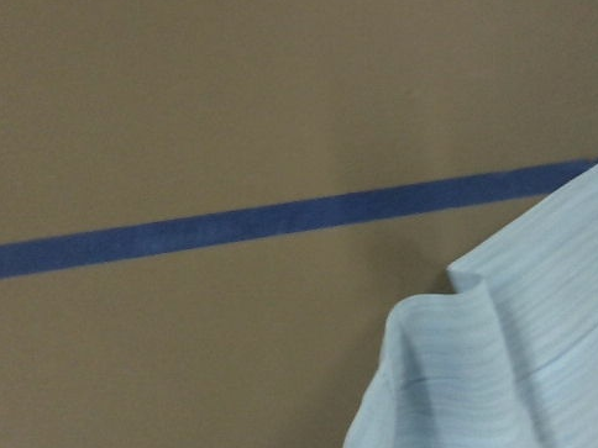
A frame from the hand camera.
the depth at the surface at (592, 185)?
19.1cm
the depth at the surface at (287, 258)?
18.4cm
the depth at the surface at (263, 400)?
18.6cm
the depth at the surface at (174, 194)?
17.9cm
